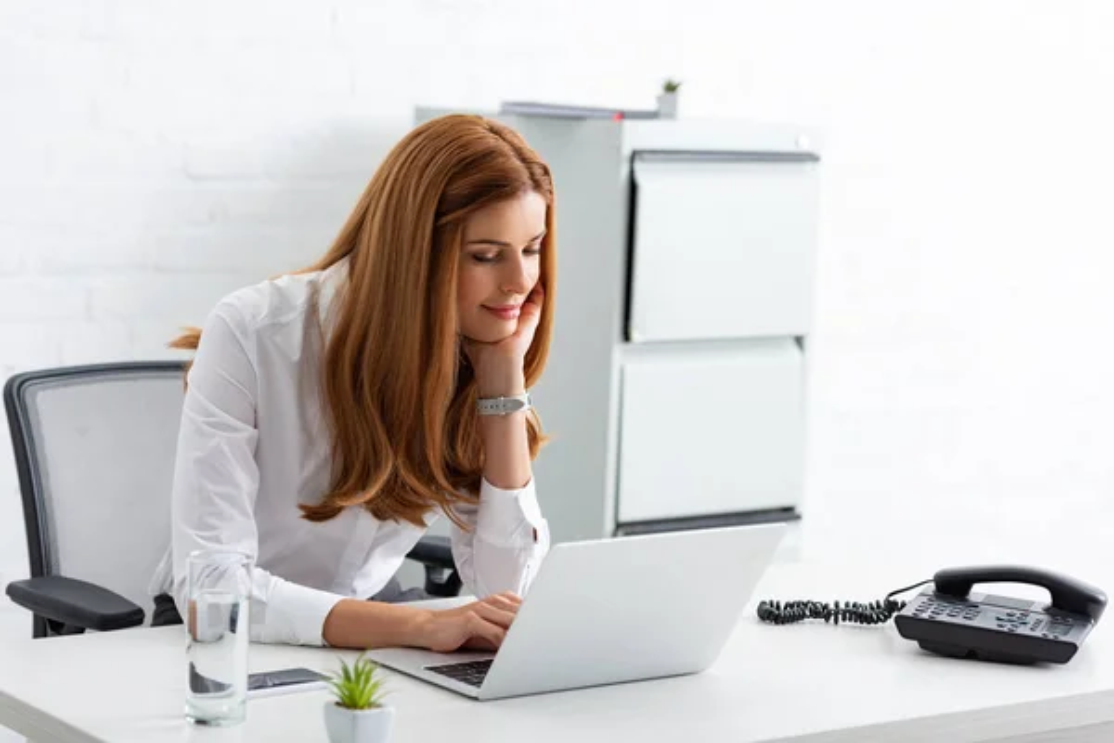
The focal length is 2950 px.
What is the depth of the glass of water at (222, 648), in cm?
331.3
